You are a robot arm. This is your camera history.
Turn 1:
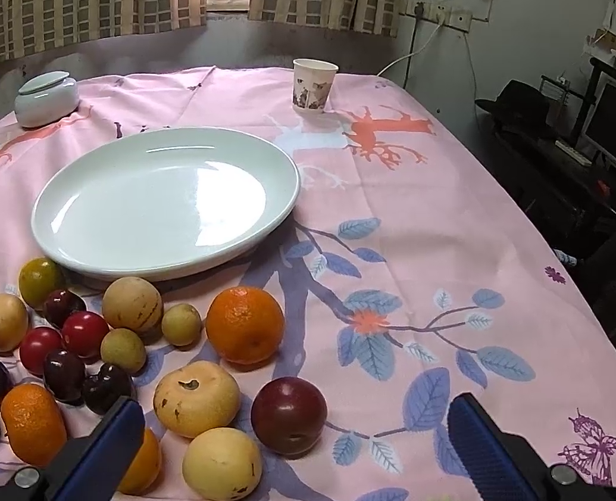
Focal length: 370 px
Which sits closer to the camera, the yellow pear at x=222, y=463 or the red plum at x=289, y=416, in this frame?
the yellow pear
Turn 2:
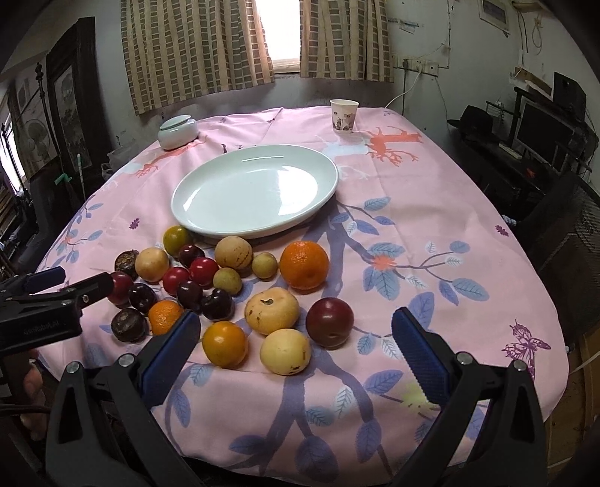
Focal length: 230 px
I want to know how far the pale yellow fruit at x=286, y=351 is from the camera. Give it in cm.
14.9 cm
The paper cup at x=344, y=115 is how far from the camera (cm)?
49.4 cm
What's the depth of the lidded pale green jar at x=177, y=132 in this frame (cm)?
56.7 cm
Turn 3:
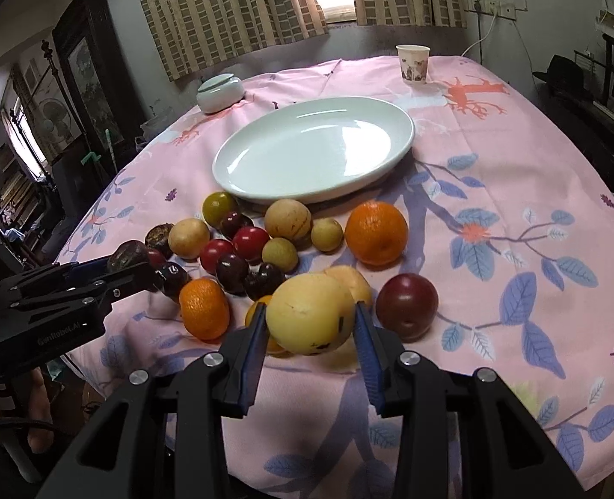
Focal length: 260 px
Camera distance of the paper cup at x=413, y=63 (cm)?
39.9 cm
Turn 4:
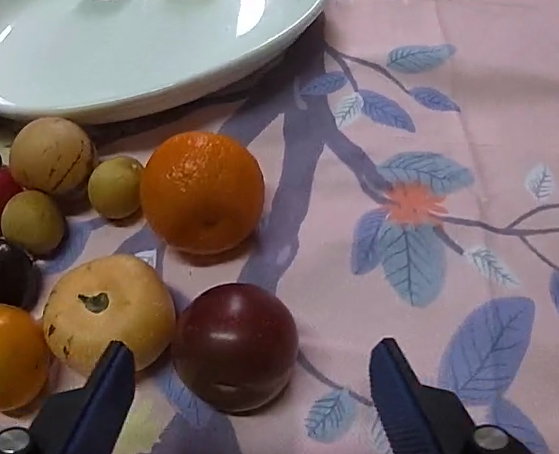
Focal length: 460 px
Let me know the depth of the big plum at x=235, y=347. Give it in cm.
12.6 cm
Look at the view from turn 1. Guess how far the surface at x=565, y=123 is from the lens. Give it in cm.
121.9 cm
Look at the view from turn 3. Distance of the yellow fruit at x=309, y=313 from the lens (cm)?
9.4 cm
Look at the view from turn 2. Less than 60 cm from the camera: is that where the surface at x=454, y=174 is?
yes
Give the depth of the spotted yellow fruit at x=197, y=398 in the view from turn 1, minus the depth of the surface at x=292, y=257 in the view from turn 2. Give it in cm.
-4.2 cm
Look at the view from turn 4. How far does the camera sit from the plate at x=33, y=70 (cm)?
25.5 cm
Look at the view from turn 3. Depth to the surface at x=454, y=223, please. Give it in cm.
19.8 cm
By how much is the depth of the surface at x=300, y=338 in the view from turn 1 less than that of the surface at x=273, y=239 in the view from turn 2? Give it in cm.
4.4 cm
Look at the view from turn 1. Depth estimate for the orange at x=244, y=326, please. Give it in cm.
19.6 cm
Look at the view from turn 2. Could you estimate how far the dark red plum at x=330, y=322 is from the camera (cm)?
16.3 cm
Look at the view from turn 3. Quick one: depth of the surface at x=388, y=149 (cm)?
28.1 cm
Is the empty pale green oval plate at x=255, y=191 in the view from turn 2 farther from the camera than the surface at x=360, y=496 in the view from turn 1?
yes
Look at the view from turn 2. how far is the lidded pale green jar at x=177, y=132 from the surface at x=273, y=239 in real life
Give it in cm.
55.1 cm
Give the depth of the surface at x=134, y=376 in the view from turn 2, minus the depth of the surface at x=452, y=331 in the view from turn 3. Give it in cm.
-9.0 cm
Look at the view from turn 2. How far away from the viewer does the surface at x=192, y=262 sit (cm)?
23.4 cm
